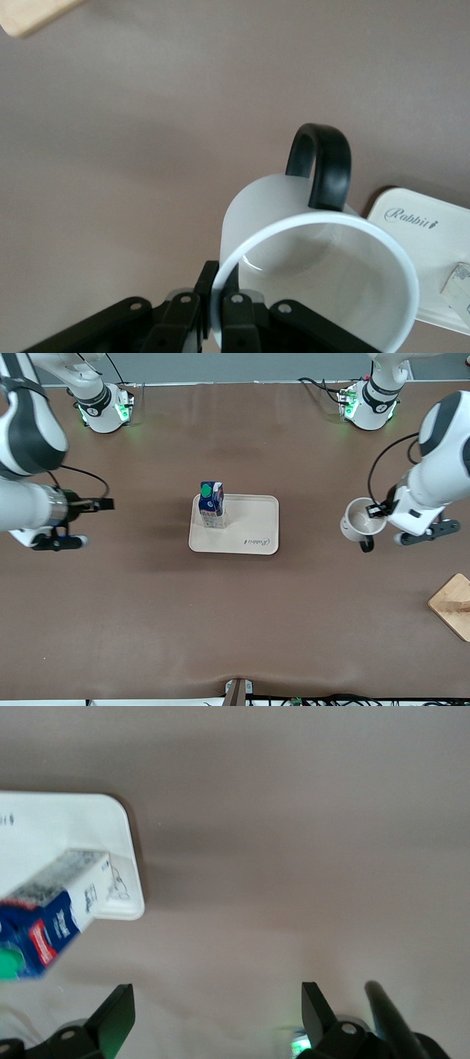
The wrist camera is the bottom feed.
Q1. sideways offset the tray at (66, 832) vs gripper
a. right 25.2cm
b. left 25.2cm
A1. b

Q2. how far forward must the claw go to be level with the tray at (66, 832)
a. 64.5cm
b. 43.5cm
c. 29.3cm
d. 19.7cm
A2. c

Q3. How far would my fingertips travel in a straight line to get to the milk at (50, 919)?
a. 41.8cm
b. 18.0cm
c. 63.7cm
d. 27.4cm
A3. d

